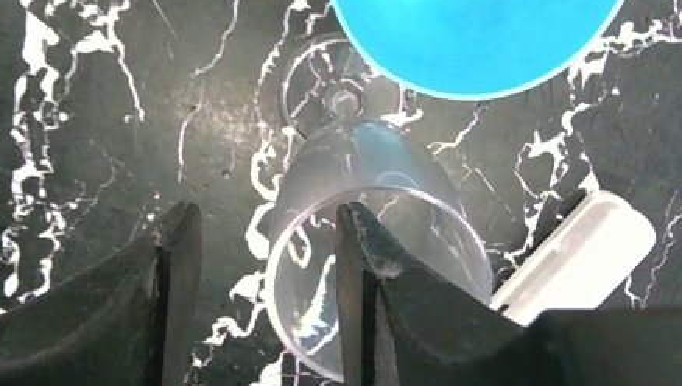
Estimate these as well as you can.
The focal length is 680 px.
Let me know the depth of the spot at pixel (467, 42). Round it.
About 9 inches.
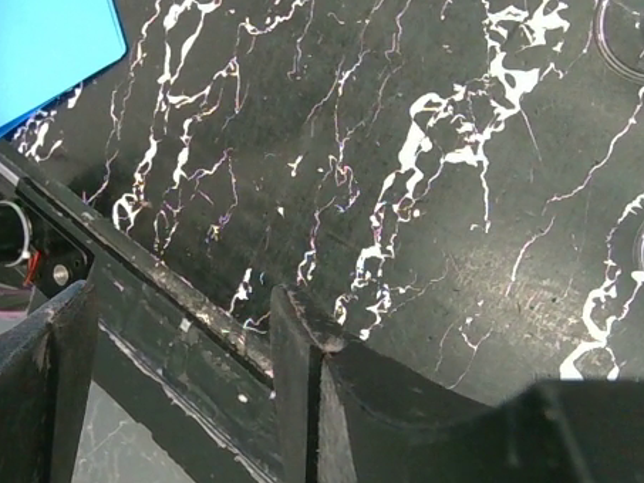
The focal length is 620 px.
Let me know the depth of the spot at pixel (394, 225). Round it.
About 16 inches.
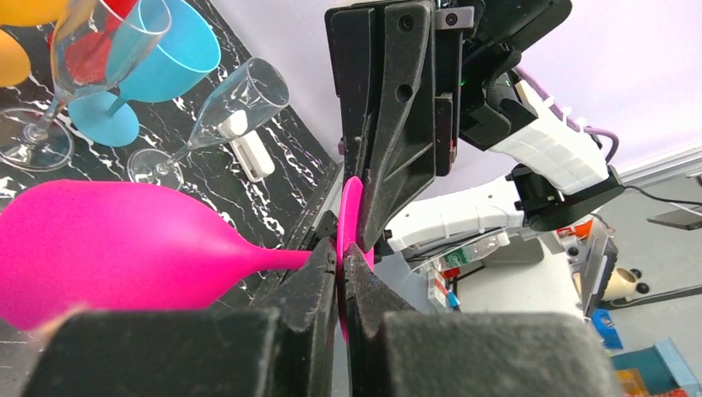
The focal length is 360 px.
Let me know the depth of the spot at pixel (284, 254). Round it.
About 6 inches.
